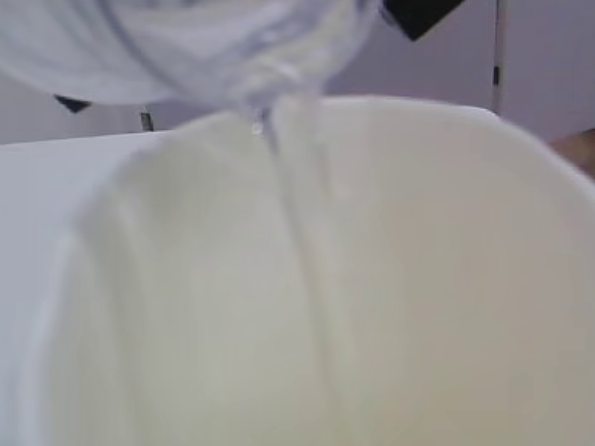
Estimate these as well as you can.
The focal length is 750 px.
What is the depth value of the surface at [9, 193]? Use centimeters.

roughly 52.6 cm

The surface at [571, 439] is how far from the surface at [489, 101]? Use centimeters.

roughly 184.8 cm

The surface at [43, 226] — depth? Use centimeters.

roughly 48.5 cm

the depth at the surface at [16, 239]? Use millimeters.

roughly 475 mm

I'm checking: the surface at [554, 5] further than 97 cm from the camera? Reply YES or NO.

YES

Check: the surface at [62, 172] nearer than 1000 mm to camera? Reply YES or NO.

YES

